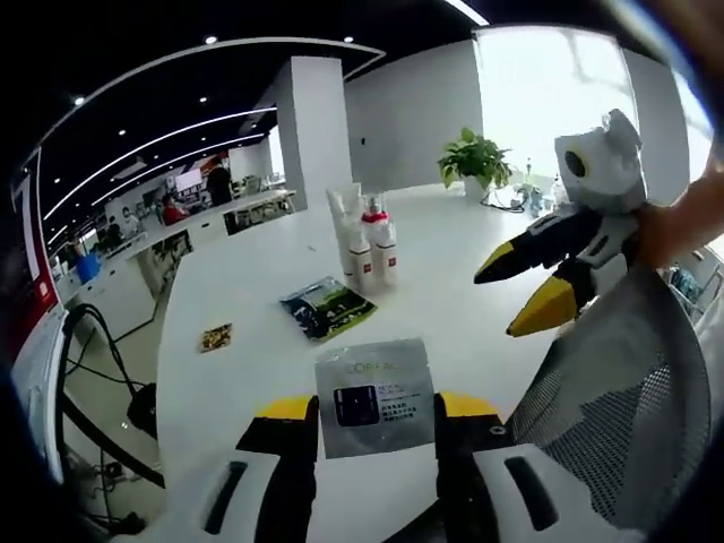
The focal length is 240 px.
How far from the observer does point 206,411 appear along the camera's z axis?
21.8 cm

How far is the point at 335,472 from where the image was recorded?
0.550 feet

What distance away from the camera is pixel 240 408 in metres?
0.23

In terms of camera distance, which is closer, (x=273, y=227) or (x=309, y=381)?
(x=309, y=381)

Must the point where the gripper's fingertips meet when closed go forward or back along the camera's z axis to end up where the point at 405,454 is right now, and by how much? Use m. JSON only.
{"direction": "forward", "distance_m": 0.056}

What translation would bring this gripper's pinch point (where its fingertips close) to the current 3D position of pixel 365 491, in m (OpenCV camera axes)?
(-0.003, 0.128, 0.026)

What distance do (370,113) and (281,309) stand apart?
360.4 cm

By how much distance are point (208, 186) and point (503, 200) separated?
14.647ft

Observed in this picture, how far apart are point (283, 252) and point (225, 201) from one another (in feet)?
13.24

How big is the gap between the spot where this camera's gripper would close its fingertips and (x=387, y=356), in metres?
0.02

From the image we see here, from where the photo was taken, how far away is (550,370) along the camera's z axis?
22.9 cm

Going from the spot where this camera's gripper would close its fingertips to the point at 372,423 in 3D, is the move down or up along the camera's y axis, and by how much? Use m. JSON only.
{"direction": "down", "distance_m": 0.018}

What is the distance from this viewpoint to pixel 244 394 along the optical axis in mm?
247

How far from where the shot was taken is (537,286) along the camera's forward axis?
1.253 feet

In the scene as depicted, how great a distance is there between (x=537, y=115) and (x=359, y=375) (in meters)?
2.72

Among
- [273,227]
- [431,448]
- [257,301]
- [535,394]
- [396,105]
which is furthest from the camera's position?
[396,105]

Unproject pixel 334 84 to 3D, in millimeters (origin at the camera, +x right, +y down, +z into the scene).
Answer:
(-480, -2500, 2165)

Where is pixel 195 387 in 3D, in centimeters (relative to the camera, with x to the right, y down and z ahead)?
(-25.5, 14.7, 25.0)

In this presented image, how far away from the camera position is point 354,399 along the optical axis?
11.1 cm

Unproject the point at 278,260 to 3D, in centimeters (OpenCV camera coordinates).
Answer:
(-25.0, -6.5, 60.0)

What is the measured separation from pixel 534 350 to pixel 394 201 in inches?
38.10

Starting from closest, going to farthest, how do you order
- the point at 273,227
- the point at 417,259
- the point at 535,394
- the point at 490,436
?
the point at 490,436
the point at 535,394
the point at 417,259
the point at 273,227

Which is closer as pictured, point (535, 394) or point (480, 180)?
point (535, 394)

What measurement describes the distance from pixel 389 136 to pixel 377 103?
23.53 inches

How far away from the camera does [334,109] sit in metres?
2.35

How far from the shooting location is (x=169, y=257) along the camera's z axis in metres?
2.58

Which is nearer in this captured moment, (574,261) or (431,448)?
(574,261)
